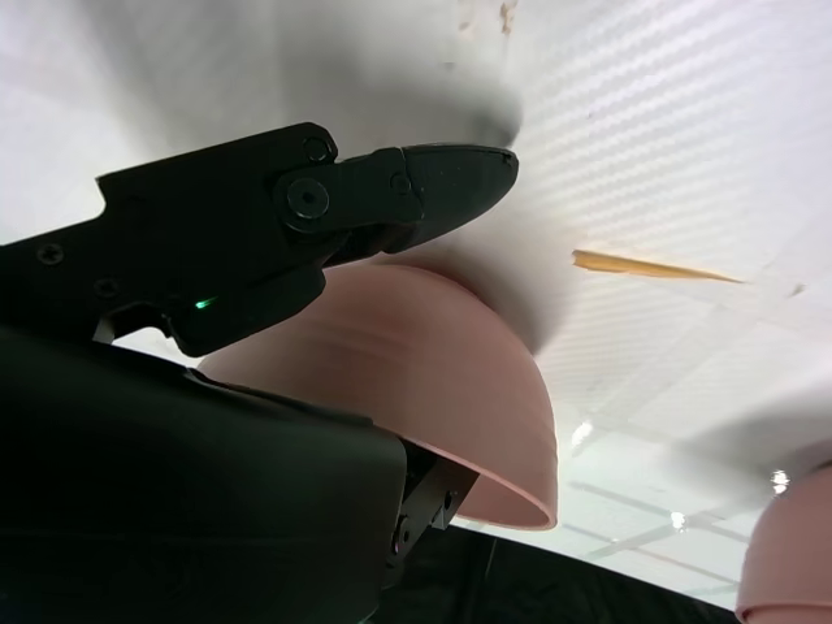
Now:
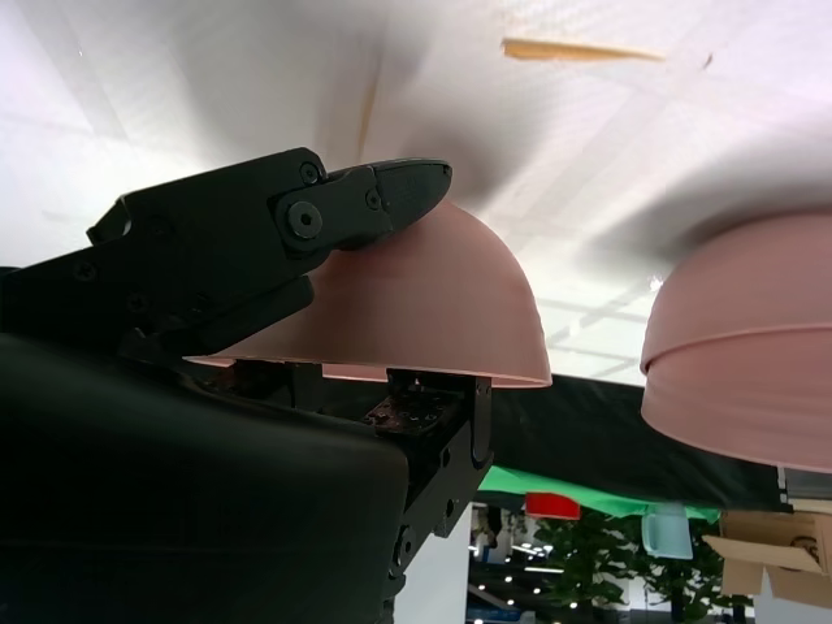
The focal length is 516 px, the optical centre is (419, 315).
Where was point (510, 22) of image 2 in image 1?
[580, 238]
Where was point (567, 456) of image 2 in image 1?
out of view
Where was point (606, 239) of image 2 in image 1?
[695, 446]
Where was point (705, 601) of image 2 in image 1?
out of view
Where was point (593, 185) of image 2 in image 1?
[675, 390]
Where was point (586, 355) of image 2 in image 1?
[680, 566]
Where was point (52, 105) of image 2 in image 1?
hidden
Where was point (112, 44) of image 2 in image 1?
hidden
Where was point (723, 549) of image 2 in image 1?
out of view
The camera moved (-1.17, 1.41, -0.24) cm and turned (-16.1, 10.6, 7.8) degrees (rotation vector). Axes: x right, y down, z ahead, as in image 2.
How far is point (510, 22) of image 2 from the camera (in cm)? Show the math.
In image 1: (580, 238)
Lens distortion: small
With the camera's turn undone = (580, 238) rotated by (16.1, -10.6, -7.8) degrees = (467, 69)
Shift in y = 69 - 22 = 47 px
Pixels from centre = 69 - 315 = -246 px
Depth = (focal length * move down - pixels from centre * move ahead) / shift = (516 * 1.41 - (-246) * (-0.24)) / 47 = (727.56 - 59.04) / 47 = 668.52 / 47 = 14.2 cm
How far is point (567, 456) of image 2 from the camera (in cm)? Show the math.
In image 1: out of view, so can't triangulate
Depth by eye ≈ 89.1 cm
